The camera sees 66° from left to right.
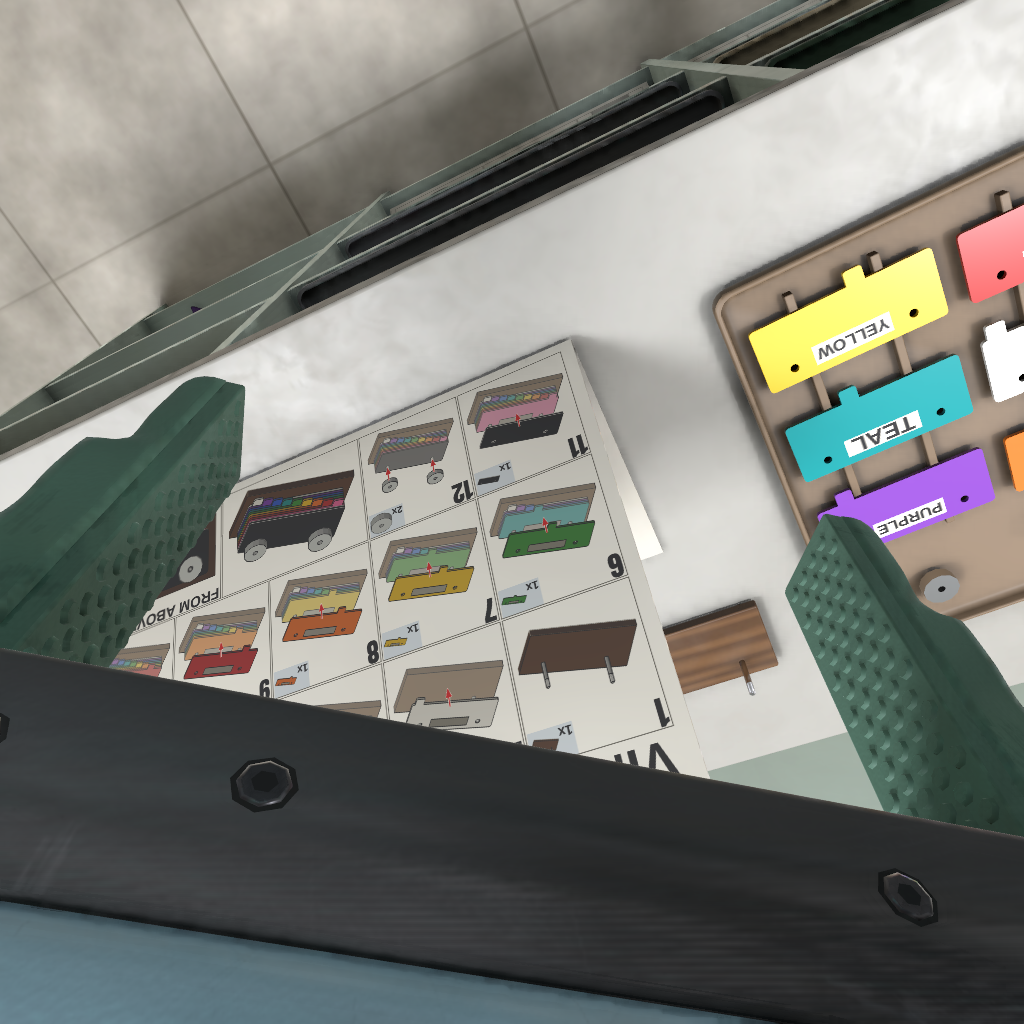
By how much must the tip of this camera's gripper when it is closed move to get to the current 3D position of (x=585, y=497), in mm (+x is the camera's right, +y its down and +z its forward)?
(41, -5, 327)

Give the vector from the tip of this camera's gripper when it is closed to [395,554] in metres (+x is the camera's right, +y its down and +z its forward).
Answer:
(-0.080, 0.031, 0.363)

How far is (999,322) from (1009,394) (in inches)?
2.16

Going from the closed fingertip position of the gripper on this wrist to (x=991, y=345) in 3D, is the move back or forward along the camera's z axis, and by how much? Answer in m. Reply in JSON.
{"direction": "forward", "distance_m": 0.371}

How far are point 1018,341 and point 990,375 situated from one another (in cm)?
2.6

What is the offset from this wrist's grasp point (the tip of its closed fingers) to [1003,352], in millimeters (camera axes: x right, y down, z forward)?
(324, -103, 373)

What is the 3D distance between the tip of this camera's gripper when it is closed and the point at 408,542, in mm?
371

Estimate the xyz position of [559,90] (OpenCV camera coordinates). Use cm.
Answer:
(7.4, -65.7, 122.6)

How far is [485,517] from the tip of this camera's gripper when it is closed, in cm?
34.9

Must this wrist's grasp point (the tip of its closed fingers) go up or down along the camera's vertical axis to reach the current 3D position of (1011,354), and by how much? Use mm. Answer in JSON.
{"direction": "up", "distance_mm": 102}

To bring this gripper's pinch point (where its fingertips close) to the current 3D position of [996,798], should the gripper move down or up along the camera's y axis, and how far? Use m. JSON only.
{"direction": "down", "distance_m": 0.038}

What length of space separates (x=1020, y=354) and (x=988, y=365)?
0.067ft

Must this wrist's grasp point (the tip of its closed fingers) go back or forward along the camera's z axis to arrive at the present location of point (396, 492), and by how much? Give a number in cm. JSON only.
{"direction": "forward", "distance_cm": 38.6}

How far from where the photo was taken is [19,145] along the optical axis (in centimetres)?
128.6

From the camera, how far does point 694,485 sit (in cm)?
60.0

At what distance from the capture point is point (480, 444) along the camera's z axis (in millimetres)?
529

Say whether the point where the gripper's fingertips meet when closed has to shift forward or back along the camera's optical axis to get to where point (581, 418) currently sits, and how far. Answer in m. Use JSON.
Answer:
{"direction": "forward", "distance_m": 0.354}

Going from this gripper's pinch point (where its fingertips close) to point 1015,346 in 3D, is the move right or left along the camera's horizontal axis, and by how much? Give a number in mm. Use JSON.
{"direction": "right", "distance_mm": 331}

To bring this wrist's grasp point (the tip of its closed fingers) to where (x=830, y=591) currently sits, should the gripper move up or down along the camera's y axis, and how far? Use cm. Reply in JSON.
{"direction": "down", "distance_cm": 1.8}

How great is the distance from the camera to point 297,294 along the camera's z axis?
76.5 cm
